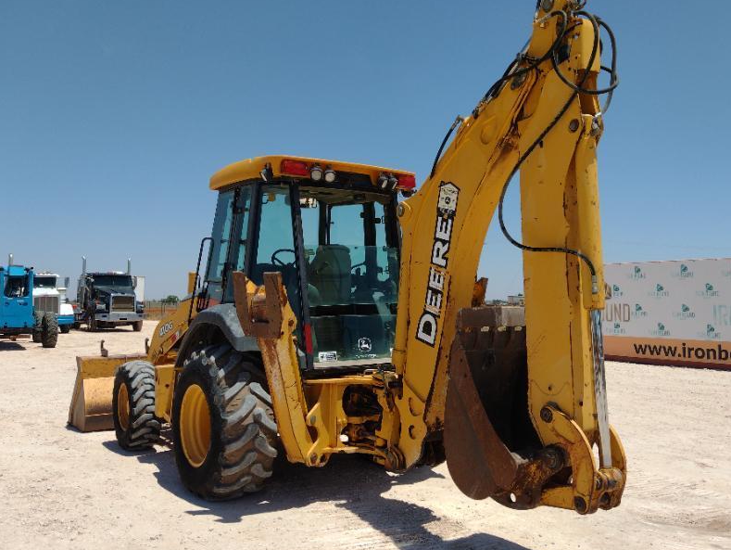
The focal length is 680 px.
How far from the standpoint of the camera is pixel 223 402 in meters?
5.14

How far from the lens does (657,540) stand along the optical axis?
457cm

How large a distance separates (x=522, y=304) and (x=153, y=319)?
41.0 m

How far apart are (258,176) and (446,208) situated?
1898 mm

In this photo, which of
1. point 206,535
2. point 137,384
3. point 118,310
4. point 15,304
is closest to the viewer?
point 206,535

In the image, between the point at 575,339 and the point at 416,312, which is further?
the point at 416,312

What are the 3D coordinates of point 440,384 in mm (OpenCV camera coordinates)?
(491, 710, 4455)

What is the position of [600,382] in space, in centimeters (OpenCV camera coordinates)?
(128, 58, 368)

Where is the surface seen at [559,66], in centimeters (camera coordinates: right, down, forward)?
(113, -121, 388)

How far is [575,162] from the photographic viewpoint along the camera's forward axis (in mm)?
3786

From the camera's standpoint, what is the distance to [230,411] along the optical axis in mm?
5117

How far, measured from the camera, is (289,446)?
16.7 feet

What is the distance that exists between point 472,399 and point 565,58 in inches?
80.2

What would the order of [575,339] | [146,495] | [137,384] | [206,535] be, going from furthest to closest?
[137,384] > [146,495] > [206,535] > [575,339]

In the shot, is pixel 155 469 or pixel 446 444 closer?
pixel 446 444

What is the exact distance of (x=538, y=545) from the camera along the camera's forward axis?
173 inches

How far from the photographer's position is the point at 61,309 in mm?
27409

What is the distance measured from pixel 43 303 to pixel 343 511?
23.2m

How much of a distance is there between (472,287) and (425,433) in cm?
102

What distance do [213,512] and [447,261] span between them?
8.35 ft

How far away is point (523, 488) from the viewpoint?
12.3 ft

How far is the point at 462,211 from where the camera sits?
4392 millimetres

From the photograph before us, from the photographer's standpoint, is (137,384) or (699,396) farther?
(699,396)
